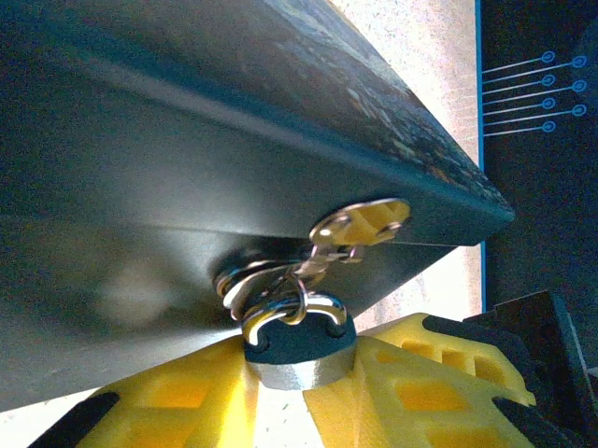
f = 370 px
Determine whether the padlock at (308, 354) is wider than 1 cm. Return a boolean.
true
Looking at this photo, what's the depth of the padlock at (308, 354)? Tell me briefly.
Close to 7.8 cm.
